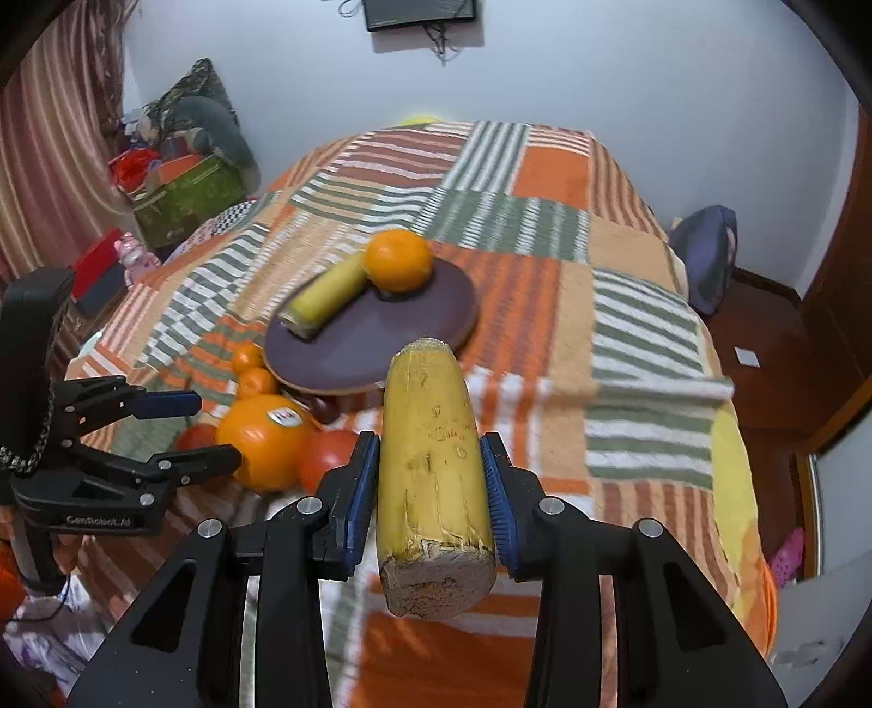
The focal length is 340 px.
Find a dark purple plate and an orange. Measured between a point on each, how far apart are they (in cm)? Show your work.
Dark purple plate: pixel (349, 357), depth ≈ 27.0 cm
Orange: pixel (398, 259), depth ≈ 28.8 cm
Difference across the image ≈ 9.4 cm
Depth difference = 28.8 − 27.0 = 1.8 cm
Distance = √(difference across the image² + depth difference²) = √(9.4² + 1.8²) = 9.6 cm
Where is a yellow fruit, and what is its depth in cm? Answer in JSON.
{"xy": [434, 542], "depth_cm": 7.5}
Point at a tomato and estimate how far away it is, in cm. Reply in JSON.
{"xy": [328, 451], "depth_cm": 17.2}
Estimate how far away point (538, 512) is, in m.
0.07
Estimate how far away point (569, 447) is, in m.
0.20
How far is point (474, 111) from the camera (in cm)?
100.2
